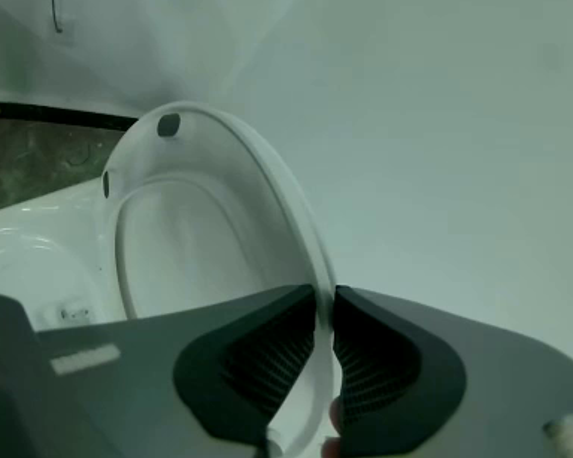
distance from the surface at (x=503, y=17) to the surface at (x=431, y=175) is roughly 0.265 m
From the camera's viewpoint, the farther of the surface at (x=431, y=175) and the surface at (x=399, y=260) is the surface at (x=399, y=260).
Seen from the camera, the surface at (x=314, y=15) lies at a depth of 0.376 m.
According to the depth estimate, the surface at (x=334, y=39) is 0.353 m from the camera.
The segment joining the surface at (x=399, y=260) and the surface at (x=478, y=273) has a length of 0.120 m.
